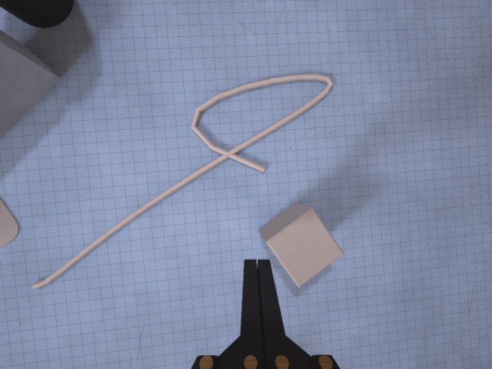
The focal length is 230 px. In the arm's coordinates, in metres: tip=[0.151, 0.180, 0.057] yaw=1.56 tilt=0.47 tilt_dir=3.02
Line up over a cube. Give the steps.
Cube: pixel (301, 242)
Spot straight below the gripper: (246, 236)
Offset right in the image ≈ 0.033 m
Offset up in the image ≈ 0.005 m, after correcting for the viewing angle (in raw pixels, the point is below the landing spot)
Image right, in the arm's axes = (cos(yaw), sin(yaw)) = (cos(1.56), sin(1.56)) = (0.011, 1.000)
Image up, in the arm's axes = (-sin(yaw), cos(yaw)) = (-1.000, 0.011)
Move = offset right × image right + offset up × image up = 0.033 × (0.011, 1.000) + 0.005 × (-1.000, 0.011) = (-0.005, 0.033) m
Goal = tip + move = (0.151, 0.180) + (-0.005, 0.033) = (0.146, 0.213) m
Length of the move = √((-0.005)² + 0.033²) = 0.033 m
Lined up to begin with (within 0.02 m)? 0.033 ≥ 0.02, so no
